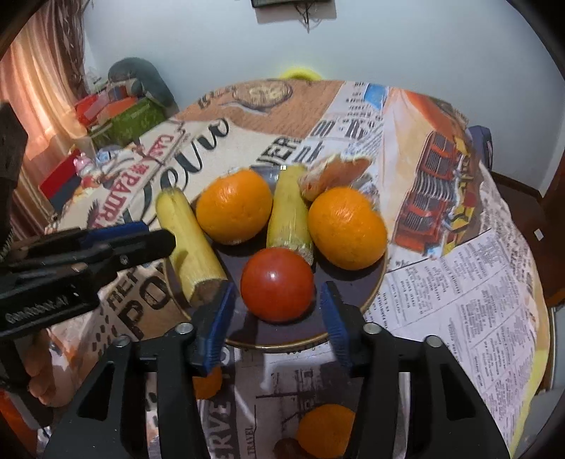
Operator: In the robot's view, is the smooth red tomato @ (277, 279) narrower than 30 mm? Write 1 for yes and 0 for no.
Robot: 0
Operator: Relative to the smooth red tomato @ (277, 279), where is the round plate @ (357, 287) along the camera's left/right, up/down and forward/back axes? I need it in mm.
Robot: Right: 59 mm, down: 13 mm and forward: 26 mm
